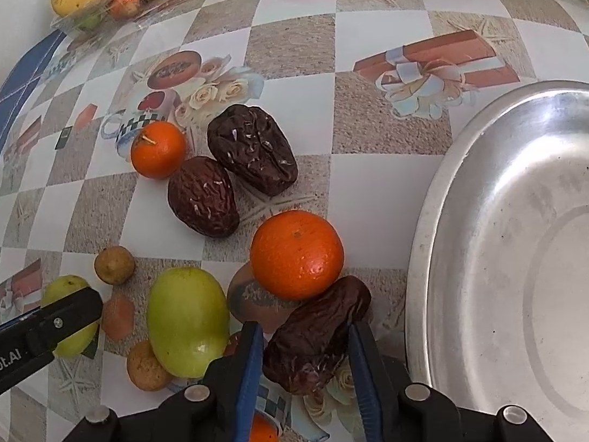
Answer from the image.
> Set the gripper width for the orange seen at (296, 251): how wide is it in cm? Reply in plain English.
Close to 3.9 centimeters.
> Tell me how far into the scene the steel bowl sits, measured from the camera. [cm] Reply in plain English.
Close to 12.6 centimeters.
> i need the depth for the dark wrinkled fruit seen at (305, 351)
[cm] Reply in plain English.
I'd say 11.7 centimeters.
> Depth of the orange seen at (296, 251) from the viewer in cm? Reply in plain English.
It's roughly 13.1 centimeters from the lens.
